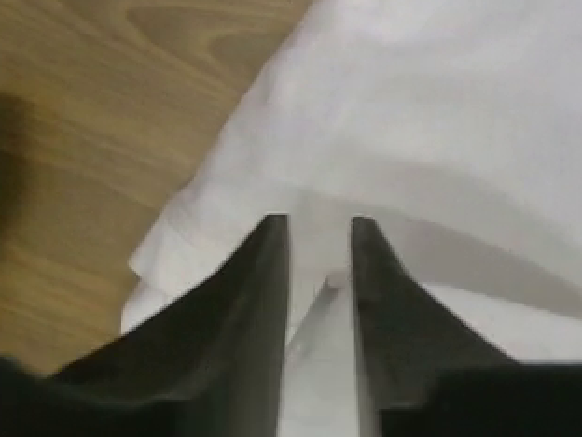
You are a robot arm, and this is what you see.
How far into the scene is point (338, 286), counting from the camera? Give it in meters. Round it. Answer in JSON.
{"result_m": 0.23}
What depth does the camera see point (472, 359) at? Give it in meters. Round it. Answer in JSON.
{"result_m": 0.08}
How far back from the lens is point (346, 239)? Give it in meters. Round it. Answer in JSON.
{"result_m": 0.22}
Depth of point (166, 2) from the viewer? Give it in meters. Round it. Answer in JSON.
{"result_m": 0.22}
